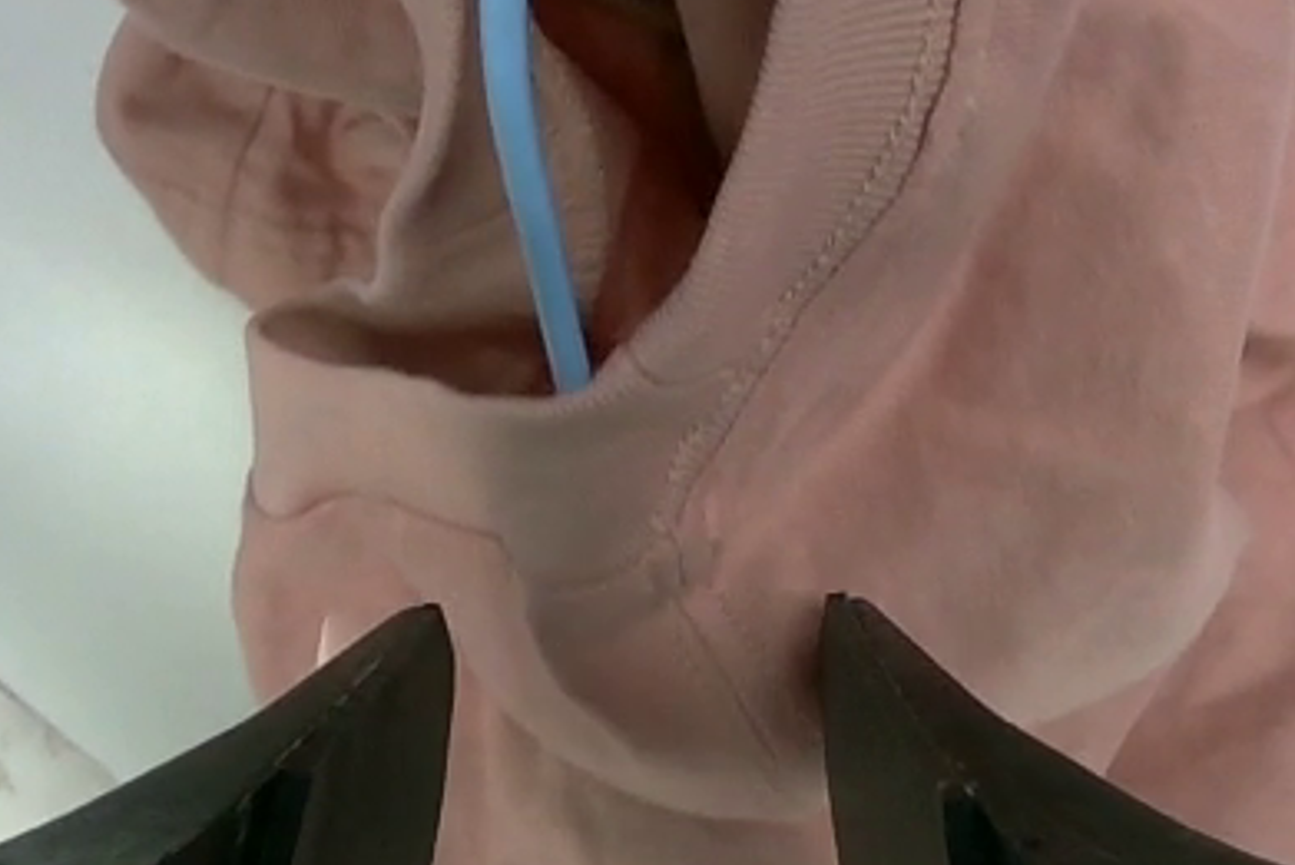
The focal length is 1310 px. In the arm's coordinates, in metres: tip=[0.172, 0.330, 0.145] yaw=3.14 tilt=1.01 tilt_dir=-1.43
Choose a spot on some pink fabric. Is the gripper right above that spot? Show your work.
Pink fabric: pixel (1064, 339)
Going straight down, the gripper lands at: (645, 635)
Offset right in the picture ≈ 0.050 m
Offset up in the picture ≈ 0.035 m
Picture right, in the arm's axes = (cos(yaw), sin(yaw)) = (cos(3.14), sin(3.14)) = (-1.000, 0.002)
Picture up, in the arm's axes = (-sin(yaw), cos(yaw)) = (-0.002, -1.000)
Move = offset right × picture right + offset up × picture up = 0.050 × (-1.000, 0.002) + 0.035 × (-0.002, -1.000) = (-0.050, -0.035) m
Goal = tip + move = (0.172, 0.330) + (-0.050, -0.035) = (0.122, 0.295) m
Length of the move = √((-0.050)² + (-0.035)²) = 0.061 m
Lined up (within 0.02 m)? 0.061 ≥ 0.02, so no
